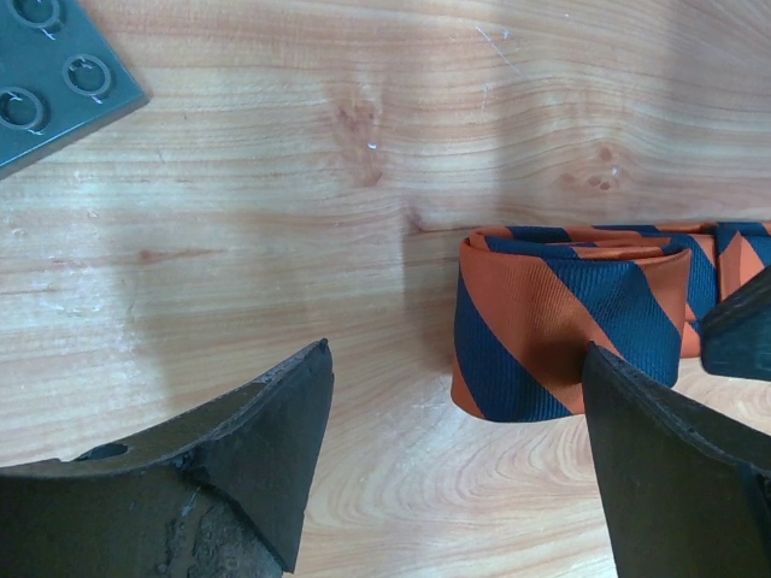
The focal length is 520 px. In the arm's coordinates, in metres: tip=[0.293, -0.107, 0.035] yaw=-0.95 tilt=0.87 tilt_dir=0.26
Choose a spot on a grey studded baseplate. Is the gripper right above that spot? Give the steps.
Grey studded baseplate: pixel (39, 84)
Where the gripper would land: (455, 353)
Error right in the picture ~ -0.099 m
Error up in the picture ~ 0.067 m
Picture right, in the arm's axes = (cos(yaw), sin(yaw)) = (cos(-0.95), sin(-0.95)) = (0.582, -0.813)
Picture up, in the arm's axes = (-sin(yaw), cos(yaw)) = (0.813, 0.582)
Move = error right * picture right + error up * picture up = -0.099 * (0.582, -0.813) + 0.067 * (0.813, 0.582) = (-0.003, 0.119) m
New position = tip + move = (0.293, -0.107) + (-0.003, 0.119) = (0.290, 0.012) m
Distance to move = sqrt((-0.003)**2 + 0.119**2) = 0.119 m
Lined up (within 0.02 m)? 0.119 >= 0.02, so no
